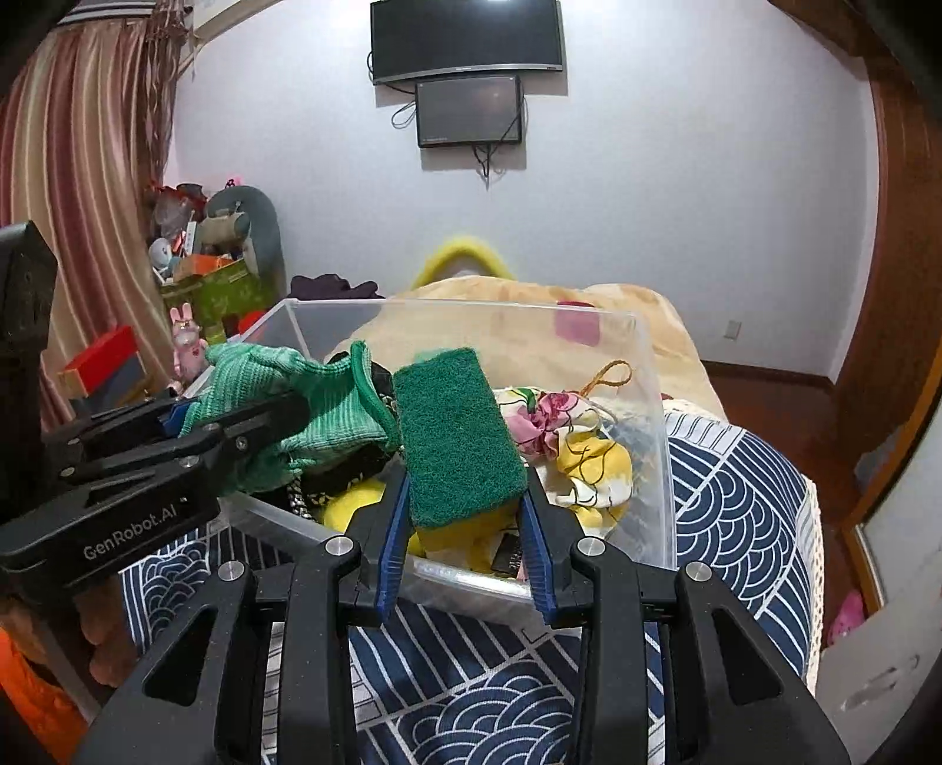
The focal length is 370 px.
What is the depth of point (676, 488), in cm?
16.8
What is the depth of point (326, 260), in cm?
158.4
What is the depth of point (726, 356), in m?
1.455
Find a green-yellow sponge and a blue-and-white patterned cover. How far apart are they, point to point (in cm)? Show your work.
Green-yellow sponge: at (465, 468), depth: about 10.7 cm
Blue-and-white patterned cover: at (453, 689), depth: about 11.9 cm
Gap across the image: about 10.6 cm
Depth gap = 11.9 - 10.7 = 1.2 cm
Straight-line distance = sqrt(gap across the image^2 + depth gap^2) = sqrt(10.6^2 + 1.2^2) = 10.7 cm
